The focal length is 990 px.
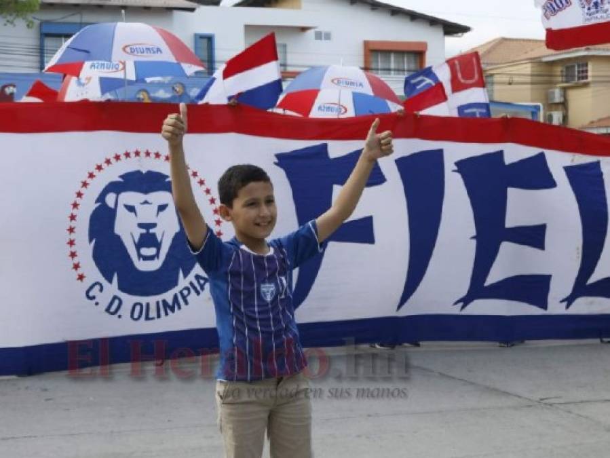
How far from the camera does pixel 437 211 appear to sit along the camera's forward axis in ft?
26.5

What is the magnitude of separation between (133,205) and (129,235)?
218 mm

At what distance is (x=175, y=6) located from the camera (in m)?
34.3

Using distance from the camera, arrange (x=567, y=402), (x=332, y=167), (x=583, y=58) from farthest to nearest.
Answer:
(x=583, y=58) > (x=332, y=167) > (x=567, y=402)

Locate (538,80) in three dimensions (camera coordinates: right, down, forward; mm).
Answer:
(12463, -7935, 52656)

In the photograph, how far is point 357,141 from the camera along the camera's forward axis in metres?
7.91

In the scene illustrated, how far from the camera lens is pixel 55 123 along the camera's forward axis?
6930 mm

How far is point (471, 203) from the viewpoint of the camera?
26.9ft

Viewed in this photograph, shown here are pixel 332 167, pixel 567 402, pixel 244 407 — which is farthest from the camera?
pixel 332 167

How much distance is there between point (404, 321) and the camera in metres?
8.01

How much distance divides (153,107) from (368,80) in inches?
253

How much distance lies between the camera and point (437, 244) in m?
8.07

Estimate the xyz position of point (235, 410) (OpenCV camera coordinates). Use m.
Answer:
(-0.26, 0.67, 3.63)

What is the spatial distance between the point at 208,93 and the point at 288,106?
4.35m

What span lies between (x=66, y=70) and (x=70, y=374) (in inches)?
208

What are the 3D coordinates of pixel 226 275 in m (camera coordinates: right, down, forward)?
(-0.30, 0.17, 3.73)

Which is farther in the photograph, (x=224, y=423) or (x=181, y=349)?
(x=181, y=349)

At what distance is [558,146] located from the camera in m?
8.54

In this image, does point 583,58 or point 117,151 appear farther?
point 583,58

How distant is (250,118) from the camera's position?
24.7ft

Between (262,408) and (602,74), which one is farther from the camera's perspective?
(602,74)

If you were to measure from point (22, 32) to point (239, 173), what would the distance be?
106ft

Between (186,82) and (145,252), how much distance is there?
8.10 meters
